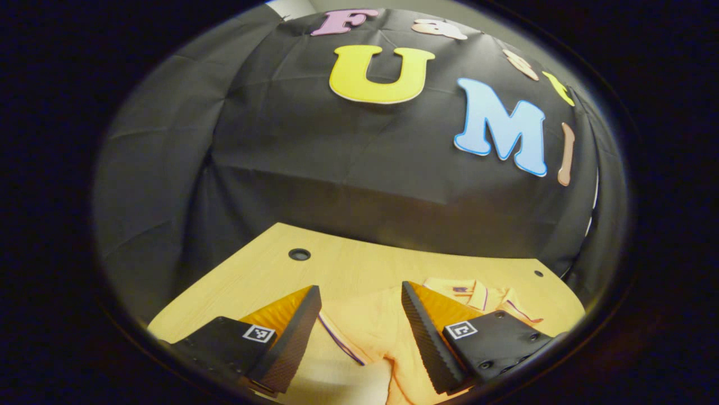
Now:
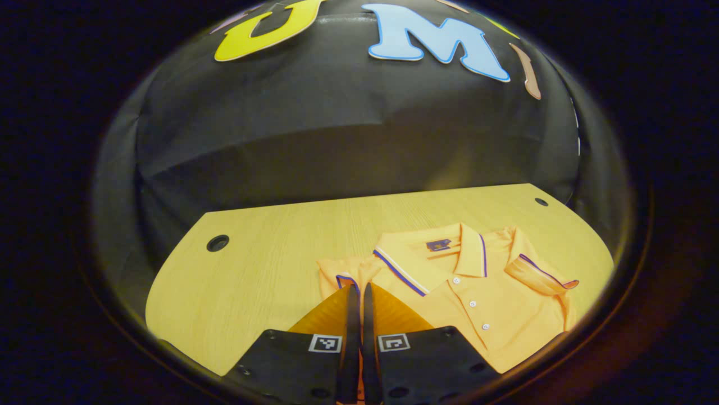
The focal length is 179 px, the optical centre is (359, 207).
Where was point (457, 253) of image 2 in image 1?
[470, 295]
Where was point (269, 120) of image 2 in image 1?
[369, 175]
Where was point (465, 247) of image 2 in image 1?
[476, 293]
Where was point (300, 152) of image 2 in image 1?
[384, 207]
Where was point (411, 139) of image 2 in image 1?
[459, 217]
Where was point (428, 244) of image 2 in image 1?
[454, 288]
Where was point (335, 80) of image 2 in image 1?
[425, 161]
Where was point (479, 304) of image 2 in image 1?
hidden
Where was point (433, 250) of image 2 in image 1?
[456, 291]
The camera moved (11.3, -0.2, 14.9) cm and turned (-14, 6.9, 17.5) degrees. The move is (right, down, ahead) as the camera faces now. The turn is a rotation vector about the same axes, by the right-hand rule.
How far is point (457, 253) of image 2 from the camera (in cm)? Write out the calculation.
Same point in image 1: (470, 295)
Lens distortion: too large to triangulate
Depth by eye ≈ 22.5 cm
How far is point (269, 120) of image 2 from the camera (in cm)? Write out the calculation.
Same point in image 1: (369, 175)
Lens distortion: too large to triangulate
Depth by eye ≈ 30.6 cm
